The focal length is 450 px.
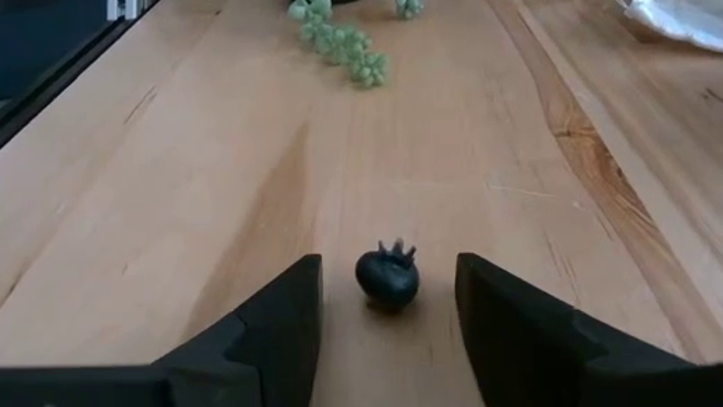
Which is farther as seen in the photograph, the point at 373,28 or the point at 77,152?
the point at 373,28

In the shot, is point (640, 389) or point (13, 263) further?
point (13, 263)

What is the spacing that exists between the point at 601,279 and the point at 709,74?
129 millimetres

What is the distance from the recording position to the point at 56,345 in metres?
0.106

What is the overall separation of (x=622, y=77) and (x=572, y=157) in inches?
2.56

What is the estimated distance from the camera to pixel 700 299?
10.6 centimetres

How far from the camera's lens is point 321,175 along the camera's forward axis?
0.486 ft

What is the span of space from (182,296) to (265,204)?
0.123 feet

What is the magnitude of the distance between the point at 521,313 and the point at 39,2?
0.397 m

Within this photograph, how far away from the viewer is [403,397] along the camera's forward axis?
0.304 ft

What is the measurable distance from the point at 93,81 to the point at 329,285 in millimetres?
177

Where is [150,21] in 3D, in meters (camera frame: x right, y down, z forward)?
(-0.130, -0.112, 0.271)

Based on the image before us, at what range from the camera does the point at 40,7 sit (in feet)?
1.026

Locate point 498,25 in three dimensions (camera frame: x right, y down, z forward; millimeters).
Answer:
(71, -92, 232)

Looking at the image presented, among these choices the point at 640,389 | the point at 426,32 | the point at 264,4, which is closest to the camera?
the point at 640,389

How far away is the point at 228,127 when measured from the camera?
0.574ft

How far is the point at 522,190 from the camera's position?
0.450 feet

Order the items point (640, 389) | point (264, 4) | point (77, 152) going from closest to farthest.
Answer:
point (640, 389) → point (77, 152) → point (264, 4)

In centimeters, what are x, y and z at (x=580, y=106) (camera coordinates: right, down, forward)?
(8.3, -3.7, 17.0)

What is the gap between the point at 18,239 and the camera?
0.134 meters

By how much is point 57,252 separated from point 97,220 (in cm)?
1.4

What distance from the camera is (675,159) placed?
0.144 meters

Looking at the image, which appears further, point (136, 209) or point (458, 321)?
point (136, 209)
